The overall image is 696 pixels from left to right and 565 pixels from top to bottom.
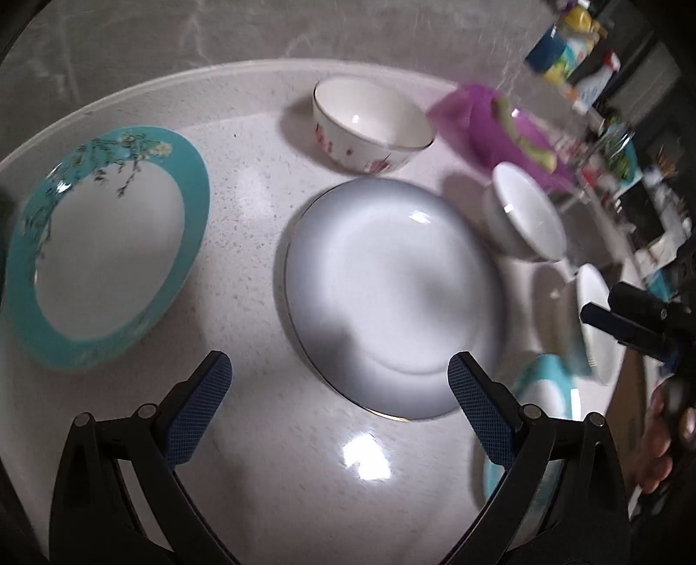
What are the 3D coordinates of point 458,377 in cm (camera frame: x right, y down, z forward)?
(4.9, 4.0, 10.0)

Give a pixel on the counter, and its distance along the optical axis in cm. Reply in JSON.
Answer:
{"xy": [270, 470], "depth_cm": 15.7}

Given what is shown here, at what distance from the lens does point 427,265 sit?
0.26 metres

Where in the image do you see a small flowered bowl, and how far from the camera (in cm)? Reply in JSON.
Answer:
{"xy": [370, 126], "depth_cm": 30.8}

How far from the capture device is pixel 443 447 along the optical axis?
7.76 inches

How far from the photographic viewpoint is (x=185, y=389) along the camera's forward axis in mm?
76

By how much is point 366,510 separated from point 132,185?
0.37 m

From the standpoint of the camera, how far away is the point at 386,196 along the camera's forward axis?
0.28 metres

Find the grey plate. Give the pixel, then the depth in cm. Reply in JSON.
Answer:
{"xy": [387, 296], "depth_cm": 23.6}

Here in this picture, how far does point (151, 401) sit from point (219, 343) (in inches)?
2.94

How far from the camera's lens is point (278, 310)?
0.20 metres

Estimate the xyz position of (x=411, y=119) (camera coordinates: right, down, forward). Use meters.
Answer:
(0.094, -0.215, 0.299)

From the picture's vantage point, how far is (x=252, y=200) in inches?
9.17

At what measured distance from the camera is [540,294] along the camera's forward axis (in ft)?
1.01

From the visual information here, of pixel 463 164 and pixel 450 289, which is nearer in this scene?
pixel 450 289

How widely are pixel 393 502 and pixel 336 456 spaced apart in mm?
73

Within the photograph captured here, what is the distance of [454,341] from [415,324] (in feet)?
0.16

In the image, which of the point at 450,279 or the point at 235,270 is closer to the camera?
the point at 235,270

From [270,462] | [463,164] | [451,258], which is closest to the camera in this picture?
[270,462]

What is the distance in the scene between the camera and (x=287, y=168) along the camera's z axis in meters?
0.26
